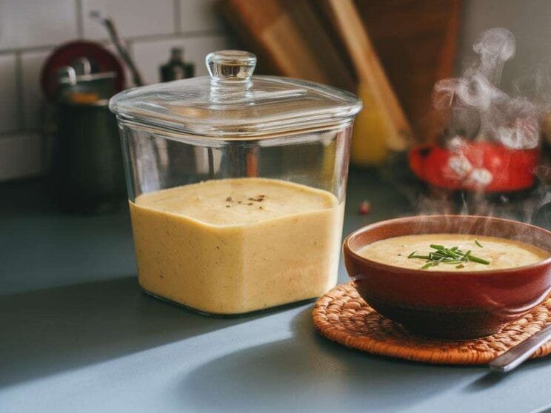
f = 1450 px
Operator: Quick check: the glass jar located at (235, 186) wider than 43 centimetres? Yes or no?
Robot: No.
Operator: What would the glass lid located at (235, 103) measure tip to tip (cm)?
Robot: 18.2
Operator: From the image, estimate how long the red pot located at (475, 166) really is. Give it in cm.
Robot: 11.7
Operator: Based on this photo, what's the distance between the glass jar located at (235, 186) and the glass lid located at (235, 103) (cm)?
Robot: 6.9
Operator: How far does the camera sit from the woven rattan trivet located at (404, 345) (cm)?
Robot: 98.1
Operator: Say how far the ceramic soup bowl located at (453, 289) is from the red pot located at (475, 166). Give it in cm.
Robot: 39.3
